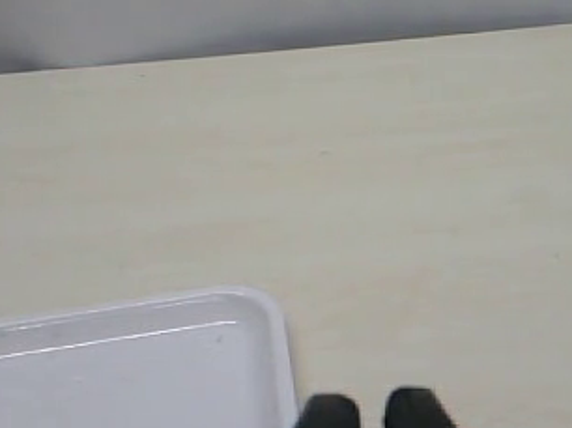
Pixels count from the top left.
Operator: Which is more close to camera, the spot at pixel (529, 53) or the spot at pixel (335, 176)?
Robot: spot at pixel (335, 176)
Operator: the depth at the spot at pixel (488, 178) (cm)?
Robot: 52
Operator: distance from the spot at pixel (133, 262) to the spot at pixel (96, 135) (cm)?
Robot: 16
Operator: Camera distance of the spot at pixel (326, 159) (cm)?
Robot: 56
